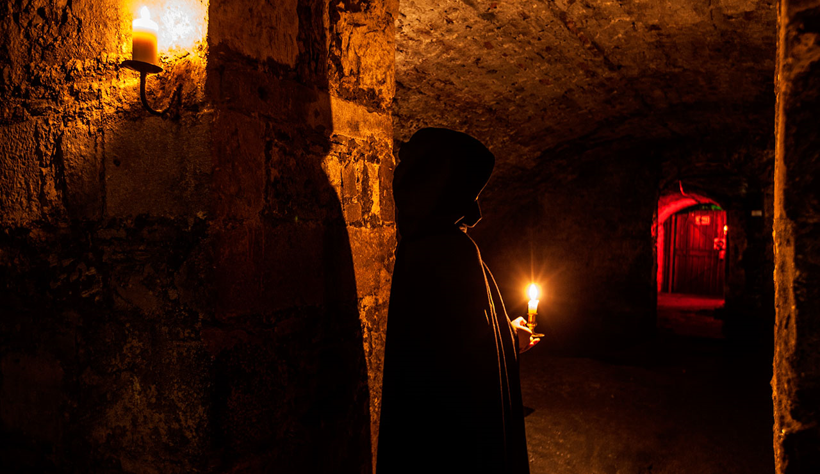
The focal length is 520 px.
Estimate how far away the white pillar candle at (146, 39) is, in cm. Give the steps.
Edges: (145, 6), (145, 62)
True span ≈ 15.0 cm
Span in the image = 62 − 6 = 56 px
Distance = focal length × true span / span in the image = 520 × 15.0 / 56 = 139.3 cm
